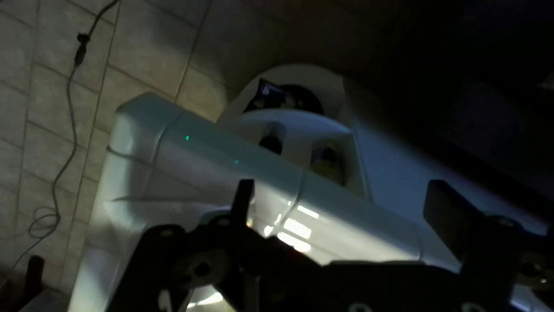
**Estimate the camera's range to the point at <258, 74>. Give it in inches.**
48.9 inches

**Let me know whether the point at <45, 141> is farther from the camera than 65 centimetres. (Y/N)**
Y

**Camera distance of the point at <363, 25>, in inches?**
44.2 inches

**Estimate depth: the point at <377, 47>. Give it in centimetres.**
114.6 centimetres

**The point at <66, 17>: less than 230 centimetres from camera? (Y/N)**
Y

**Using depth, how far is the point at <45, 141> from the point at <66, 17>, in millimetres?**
615 millimetres

